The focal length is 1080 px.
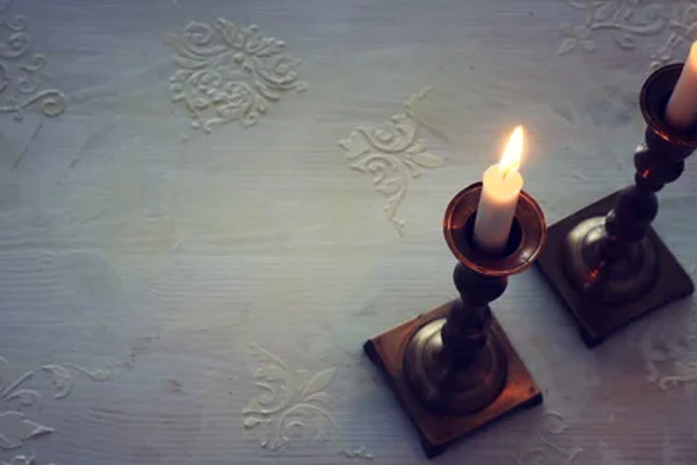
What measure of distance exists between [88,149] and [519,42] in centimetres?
52

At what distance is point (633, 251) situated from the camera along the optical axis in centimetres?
116

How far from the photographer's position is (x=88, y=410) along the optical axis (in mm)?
1112

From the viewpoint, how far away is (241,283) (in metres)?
1.17

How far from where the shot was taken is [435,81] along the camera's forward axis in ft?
4.14

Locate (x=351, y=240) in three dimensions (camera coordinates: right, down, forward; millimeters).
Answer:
(3, 8, 1190)

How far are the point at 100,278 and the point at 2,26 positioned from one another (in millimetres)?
344

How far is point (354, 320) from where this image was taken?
1.16m

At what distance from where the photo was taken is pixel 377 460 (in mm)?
1100

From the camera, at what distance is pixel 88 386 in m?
1.12

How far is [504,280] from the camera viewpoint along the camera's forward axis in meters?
0.96

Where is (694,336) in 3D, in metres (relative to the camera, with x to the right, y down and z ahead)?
(0.37, 0.11, 1.15)

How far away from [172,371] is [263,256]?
157 mm

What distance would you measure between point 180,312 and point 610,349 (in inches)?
18.0

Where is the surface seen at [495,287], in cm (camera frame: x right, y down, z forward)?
(13, 5, 97)

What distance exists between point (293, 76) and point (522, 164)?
28 cm

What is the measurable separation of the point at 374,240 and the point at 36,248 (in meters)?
0.37

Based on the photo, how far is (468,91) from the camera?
4.11 ft
